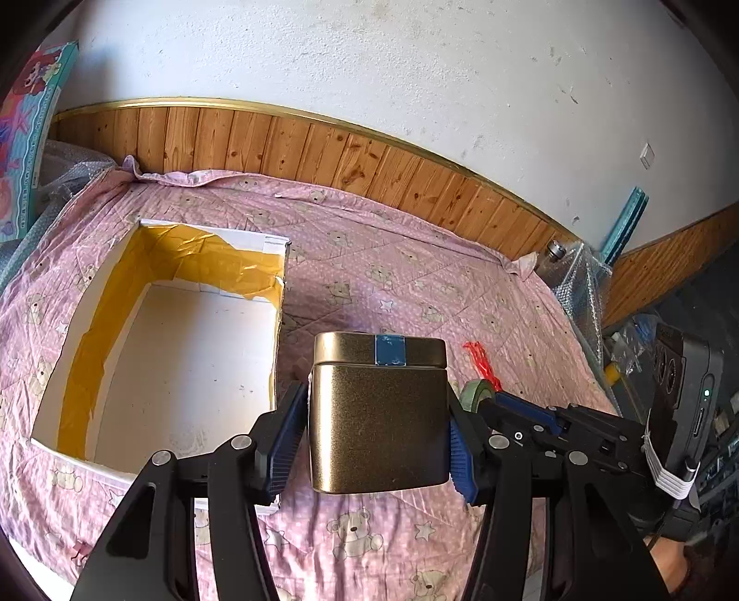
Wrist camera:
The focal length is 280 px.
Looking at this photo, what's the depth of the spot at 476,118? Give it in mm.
543 mm

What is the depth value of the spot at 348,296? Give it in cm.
49.8 cm

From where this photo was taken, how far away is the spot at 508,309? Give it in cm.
68.5 cm

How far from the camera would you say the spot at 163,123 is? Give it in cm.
42.9 cm

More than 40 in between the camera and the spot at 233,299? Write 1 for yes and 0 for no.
0

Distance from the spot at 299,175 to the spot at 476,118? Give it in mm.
464 mm

